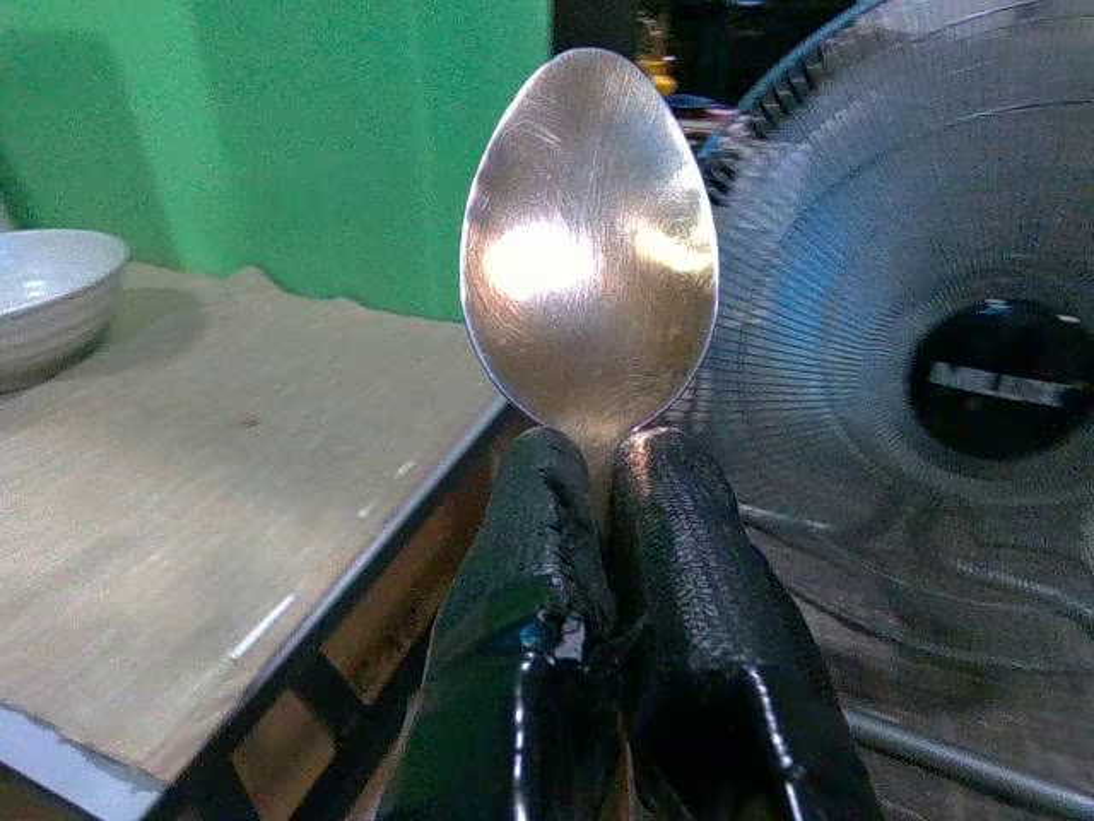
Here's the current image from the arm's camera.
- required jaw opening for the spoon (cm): 4.7
